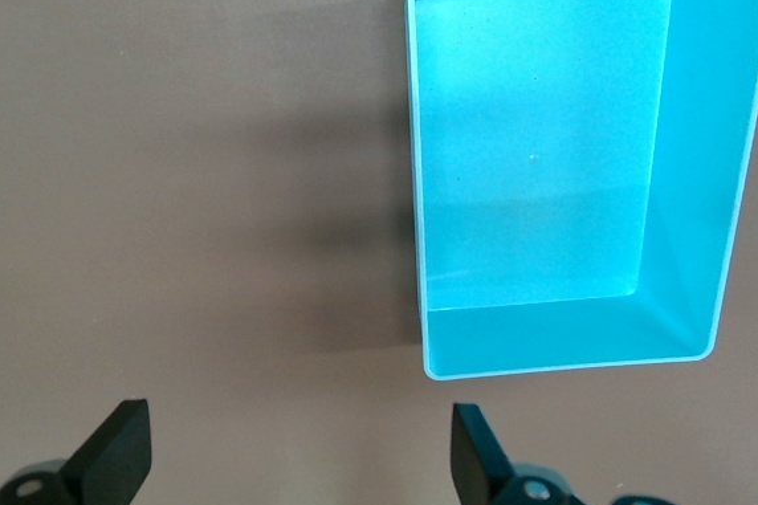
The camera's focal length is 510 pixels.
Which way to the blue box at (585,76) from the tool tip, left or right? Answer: right
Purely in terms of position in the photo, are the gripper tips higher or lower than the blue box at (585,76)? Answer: lower
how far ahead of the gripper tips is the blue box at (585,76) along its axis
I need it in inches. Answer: 11.7 inches
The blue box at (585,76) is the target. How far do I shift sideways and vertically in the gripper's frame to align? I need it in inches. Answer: 8.9 inches right, 6.3 inches up
